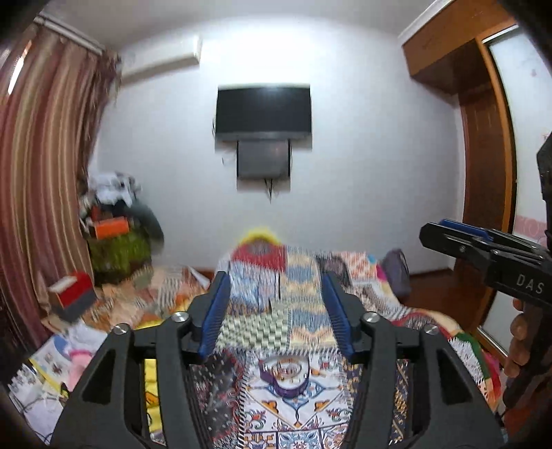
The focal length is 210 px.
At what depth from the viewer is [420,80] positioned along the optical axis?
54.70 inches

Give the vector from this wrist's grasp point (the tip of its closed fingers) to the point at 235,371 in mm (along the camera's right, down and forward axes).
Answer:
(-86, 278, 230)

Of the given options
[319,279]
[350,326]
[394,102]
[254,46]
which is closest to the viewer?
[350,326]

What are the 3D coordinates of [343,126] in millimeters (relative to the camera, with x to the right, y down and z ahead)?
(540, -780, 1535)

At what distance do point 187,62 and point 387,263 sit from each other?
2.500 m

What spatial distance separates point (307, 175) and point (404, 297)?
1.374 meters

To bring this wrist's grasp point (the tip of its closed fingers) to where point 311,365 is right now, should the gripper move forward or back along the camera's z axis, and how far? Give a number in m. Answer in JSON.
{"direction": "forward", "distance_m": 0.249}

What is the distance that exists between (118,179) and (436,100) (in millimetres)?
3076

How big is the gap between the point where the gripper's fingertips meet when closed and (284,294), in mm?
690

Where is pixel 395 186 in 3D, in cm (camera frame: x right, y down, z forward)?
(103.8, -31.5, 163.7)

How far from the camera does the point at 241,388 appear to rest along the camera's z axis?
314mm

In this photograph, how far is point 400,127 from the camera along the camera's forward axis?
1.531 meters

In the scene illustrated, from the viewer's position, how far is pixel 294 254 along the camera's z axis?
3.308 feet

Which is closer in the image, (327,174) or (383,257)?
(327,174)

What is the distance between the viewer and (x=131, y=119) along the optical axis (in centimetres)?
147.3

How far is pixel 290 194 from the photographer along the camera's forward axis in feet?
5.401

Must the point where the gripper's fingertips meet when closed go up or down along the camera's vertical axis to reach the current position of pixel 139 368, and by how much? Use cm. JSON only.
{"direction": "down", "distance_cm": 2.7}

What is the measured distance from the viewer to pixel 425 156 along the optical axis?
1.579m

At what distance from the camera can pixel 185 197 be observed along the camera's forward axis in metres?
1.631

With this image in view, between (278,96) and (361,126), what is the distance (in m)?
0.719

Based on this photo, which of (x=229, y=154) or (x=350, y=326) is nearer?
(x=350, y=326)

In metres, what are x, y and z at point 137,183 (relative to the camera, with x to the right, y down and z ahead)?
(-1.137, -0.315, 1.438)

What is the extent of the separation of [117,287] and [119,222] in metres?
0.622

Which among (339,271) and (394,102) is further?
(394,102)

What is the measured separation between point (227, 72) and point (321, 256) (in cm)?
161.7

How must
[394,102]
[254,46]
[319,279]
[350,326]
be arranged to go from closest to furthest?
[350,326] < [319,279] < [254,46] < [394,102]

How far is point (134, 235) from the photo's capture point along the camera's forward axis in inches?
55.92
